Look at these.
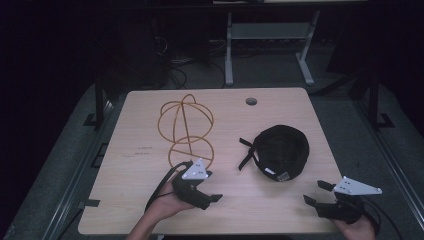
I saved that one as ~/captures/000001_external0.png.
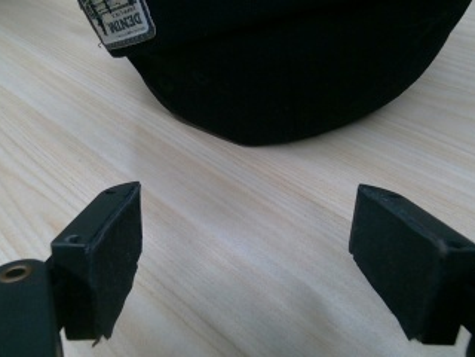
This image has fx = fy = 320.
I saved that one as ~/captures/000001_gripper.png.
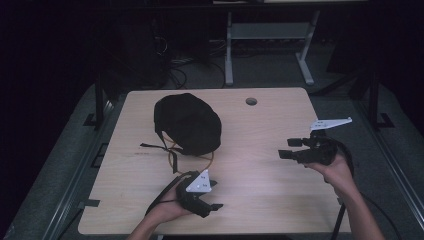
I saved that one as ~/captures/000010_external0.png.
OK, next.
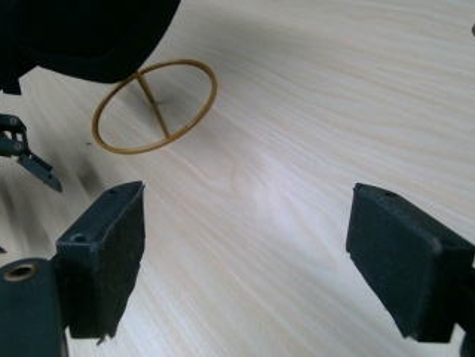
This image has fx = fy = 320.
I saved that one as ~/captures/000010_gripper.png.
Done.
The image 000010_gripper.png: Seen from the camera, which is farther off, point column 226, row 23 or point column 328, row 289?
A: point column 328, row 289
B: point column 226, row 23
B
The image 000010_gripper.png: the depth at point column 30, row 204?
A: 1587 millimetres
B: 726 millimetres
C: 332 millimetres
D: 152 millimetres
C
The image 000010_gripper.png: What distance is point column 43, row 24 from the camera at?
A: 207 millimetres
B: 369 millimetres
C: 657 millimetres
A
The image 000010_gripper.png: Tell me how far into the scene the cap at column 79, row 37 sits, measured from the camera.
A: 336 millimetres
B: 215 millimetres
B
